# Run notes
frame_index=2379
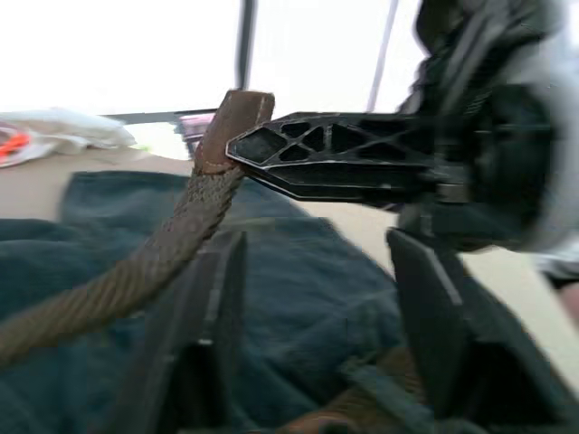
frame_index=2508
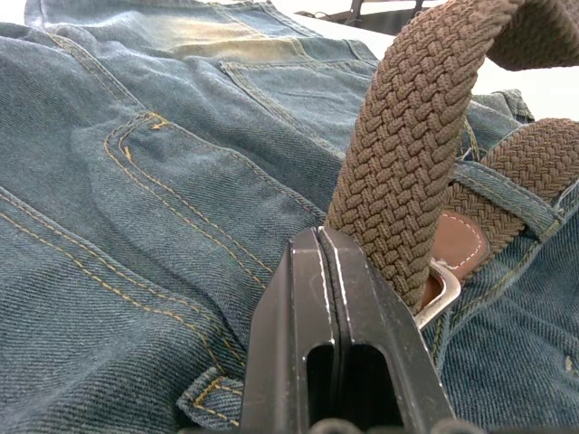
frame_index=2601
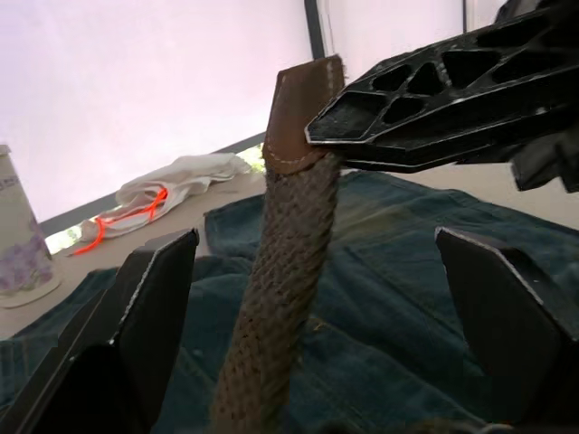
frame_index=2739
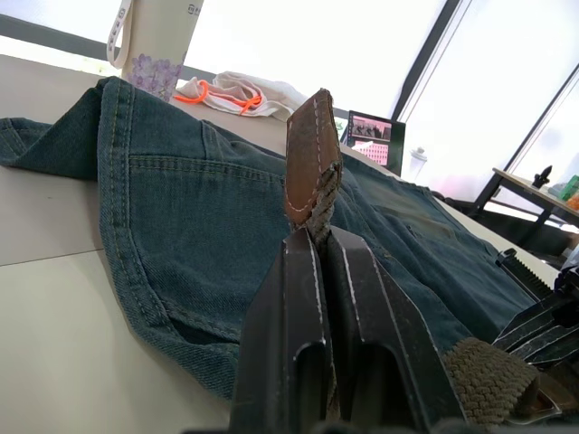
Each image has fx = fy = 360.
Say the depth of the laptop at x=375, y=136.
114.2 cm.

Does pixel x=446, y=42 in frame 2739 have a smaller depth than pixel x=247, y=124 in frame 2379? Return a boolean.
False

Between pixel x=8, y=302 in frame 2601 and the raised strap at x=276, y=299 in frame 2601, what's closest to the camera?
The raised strap at x=276, y=299 in frame 2601.

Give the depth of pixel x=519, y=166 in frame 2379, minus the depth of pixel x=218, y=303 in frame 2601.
-16.9 cm.

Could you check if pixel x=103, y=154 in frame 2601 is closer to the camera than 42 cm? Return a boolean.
False

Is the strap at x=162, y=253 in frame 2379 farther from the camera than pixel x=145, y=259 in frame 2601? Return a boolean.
True

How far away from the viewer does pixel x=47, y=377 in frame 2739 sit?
13.4 cm.

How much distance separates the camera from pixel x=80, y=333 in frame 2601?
6.0 cm.

